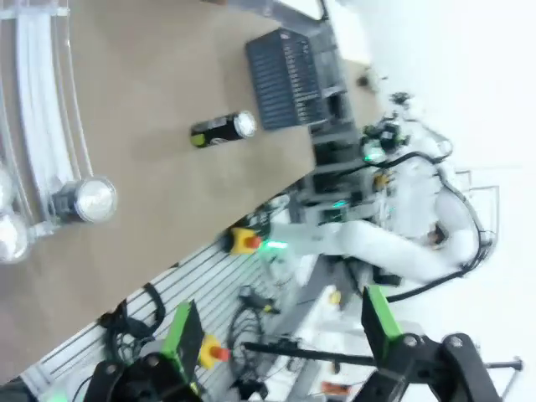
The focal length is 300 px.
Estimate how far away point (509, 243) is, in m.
3.38
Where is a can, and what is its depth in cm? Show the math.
Location: (235, 126)
Edge pixels: (220, 117), (225, 142)
Size in pixels = sqrt((225 - 220)^2 + (142 - 117)^2) = 25 px
True size ≈ 5.2 cm
Depth = focal length * true size / size in pixels = 300 * 5.2 / 25 = 62.4 cm
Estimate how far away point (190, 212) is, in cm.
63.5
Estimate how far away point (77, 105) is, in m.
0.41
